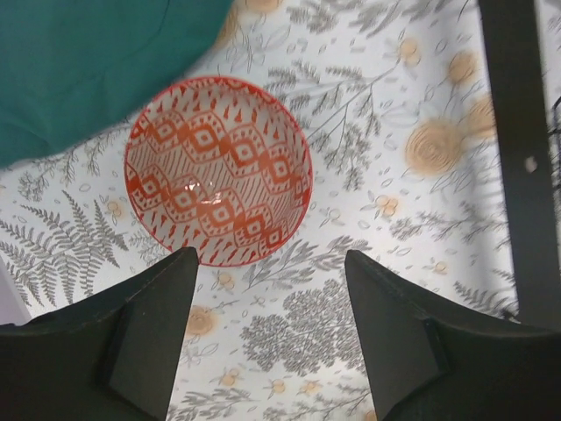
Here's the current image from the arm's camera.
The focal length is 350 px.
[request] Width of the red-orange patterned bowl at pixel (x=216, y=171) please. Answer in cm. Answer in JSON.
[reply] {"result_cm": 12}
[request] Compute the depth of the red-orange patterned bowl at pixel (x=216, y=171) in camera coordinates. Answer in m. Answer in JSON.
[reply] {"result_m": 0.25}
